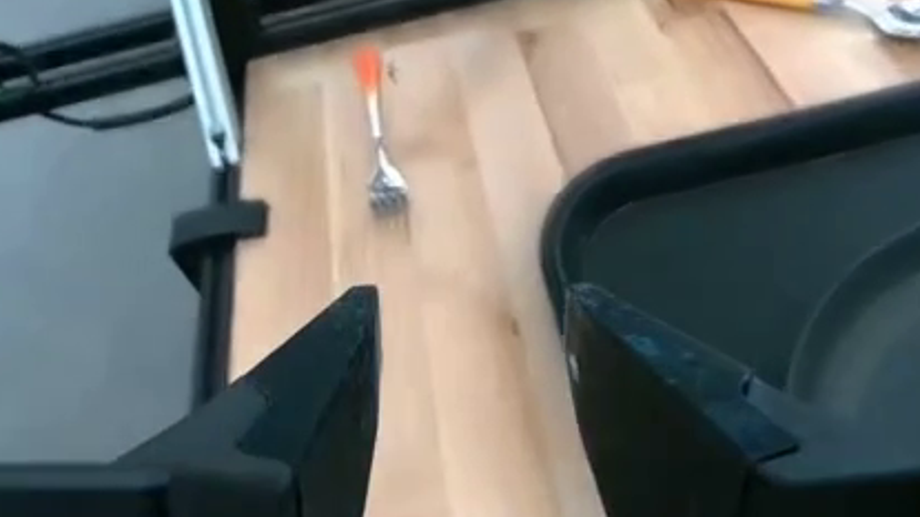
How far do I need to slide sideways to line up with the fork at (386, 183)? Maybe 27 millimeters to the left.
Please estimate how far the fork at (386, 183) lies ahead of the gripper tips along its pointing axis. 322 millimeters more.
